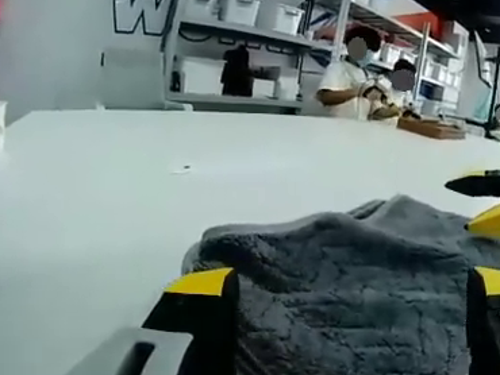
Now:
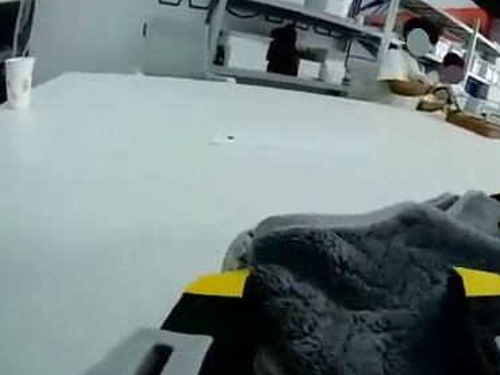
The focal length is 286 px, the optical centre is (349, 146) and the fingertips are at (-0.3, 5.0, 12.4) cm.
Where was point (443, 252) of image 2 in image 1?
[350, 250]
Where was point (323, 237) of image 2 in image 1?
[247, 240]
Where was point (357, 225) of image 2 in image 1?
[276, 231]
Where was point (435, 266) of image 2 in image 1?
[343, 261]
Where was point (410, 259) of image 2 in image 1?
[322, 256]
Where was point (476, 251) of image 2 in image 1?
[381, 248]
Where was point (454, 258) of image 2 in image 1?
[360, 254]
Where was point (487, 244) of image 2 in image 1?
[392, 242]
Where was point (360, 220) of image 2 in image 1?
[282, 227]
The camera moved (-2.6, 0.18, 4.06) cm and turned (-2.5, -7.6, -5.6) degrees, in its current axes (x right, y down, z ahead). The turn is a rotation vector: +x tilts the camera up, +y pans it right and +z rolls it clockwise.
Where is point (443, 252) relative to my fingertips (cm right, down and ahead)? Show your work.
In image 1: (350, 250)
Lens distortion: too large to triangulate
Depth ≈ 14.1 cm
Right of the camera ≈ 5.1 cm
Down from the camera ≈ 5.7 cm
Offset = (right, down, depth) − fingertips = (5.1, 5.7, 14.1) − (-0.3, 5.0, 12.4) = (5.4, 0.7, 1.7) cm
Between the fingers? no
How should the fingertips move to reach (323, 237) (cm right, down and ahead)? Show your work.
In image 1: (247, 240)
Lens distortion: too large to triangulate
Depth ≈ 11.3 cm
Right of the camera = (x − centre x) × depth / focal length = (323 − 349) × 11.3 / 286 = -1.0 cm
Down from the camera = (y − centre y) × depth / focal length = (237 − 146) × 11.3 / 286 = 3.6 cm
Offset = (right, down, depth) − fingertips = (-1.0, 3.6, 11.3) − (-0.3, 5.0, 12.4) = (-0.7, -1.4, -1.1) cm
Between the fingers? maybe
